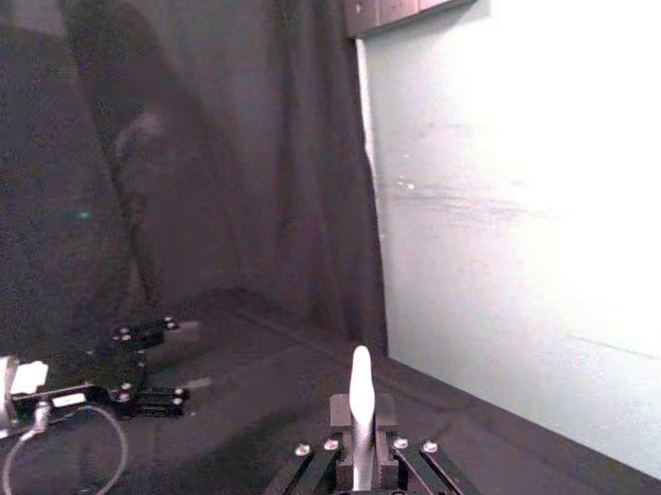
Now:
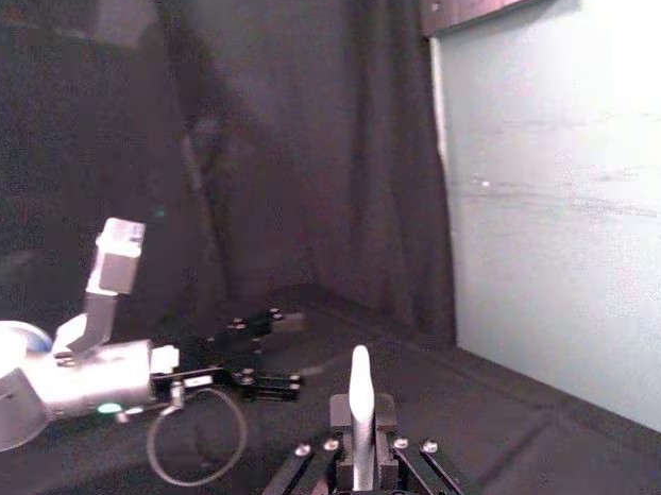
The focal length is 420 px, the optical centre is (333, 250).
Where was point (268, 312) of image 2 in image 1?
[162, 321]
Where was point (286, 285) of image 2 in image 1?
[210, 289]
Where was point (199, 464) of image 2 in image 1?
[77, 489]
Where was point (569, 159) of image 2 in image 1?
[485, 163]
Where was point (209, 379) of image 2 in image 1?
[82, 397]
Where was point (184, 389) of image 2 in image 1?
[50, 409]
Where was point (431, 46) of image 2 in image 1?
[357, 47]
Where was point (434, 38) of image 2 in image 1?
[358, 40]
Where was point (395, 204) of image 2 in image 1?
[324, 206]
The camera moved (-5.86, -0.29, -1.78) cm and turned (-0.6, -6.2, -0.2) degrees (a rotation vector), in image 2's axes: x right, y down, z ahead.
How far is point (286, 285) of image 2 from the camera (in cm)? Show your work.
In image 1: (210, 289)
Lens distortion: small
With the camera's turn undone = (210, 289) rotated by (0.6, 6.2, 0.2) degrees = (258, 283)
Parallax in x = 258 - 286 = -28 px
Pixels from centre = 258 - 333 = -75 px
Depth = (focal length * move right - pixels from centre * move ahead) / parallax = (420 * (-5.86) - (-75) * (-1.78)) / (-28) = (-2461.2 - 133.5) / (-28) = -2594.7 / (-28) = 92.7 cm
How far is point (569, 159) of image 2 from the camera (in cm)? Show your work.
In image 1: (485, 163)
Lens distortion: small
With the camera's turn undone = (485, 163) rotated by (0.6, 6.2, 0.2) degrees = (539, 155)
Parallax in x = 539 - 569 = -30 px
Pixels from centre = 539 - 333 = 206 px
Depth = (focal length * move right - pixels from centre * move ahead) / parallax = (420 * (-5.86) - 206 * (-1.78)) / (-30) = (-2461.2 - (-366.68)) / (-30) = -2094.52 / (-30) = 69.8 cm
